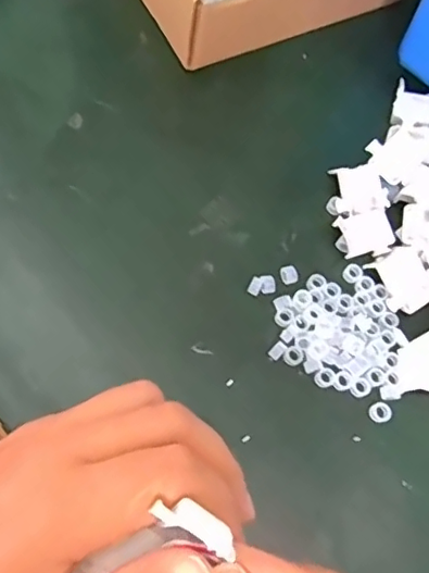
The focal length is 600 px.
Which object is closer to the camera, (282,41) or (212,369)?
(212,369)

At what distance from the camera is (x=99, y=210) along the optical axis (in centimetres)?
31.6

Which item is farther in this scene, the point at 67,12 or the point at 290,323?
the point at 67,12

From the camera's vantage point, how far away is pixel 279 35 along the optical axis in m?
0.367

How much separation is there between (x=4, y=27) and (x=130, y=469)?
292 mm

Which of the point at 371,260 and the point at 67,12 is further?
the point at 67,12

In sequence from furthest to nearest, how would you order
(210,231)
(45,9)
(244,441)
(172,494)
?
(45,9) > (210,231) > (244,441) > (172,494)

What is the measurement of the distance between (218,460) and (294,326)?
0.350 ft

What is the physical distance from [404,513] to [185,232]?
6.60 inches

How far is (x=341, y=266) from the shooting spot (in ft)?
1.053

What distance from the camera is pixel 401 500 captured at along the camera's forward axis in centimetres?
28.3

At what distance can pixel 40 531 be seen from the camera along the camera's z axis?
0.598 ft

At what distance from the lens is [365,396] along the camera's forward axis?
0.297 metres

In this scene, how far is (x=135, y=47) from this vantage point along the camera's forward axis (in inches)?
14.06

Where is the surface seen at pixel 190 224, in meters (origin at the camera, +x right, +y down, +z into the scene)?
(-0.013, -0.033, 0.319)

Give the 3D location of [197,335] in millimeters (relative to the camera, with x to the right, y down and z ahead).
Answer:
(-9, 24, 298)

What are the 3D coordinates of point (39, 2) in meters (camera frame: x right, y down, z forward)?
(-0.111, -0.180, 0.368)

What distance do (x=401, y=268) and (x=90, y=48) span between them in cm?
22.2

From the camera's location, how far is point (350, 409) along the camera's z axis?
29.5 cm

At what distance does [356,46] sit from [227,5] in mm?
100

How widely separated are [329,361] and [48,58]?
23.9 centimetres

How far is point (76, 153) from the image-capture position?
0.328 m

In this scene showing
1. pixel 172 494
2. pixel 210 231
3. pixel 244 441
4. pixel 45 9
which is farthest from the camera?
pixel 45 9
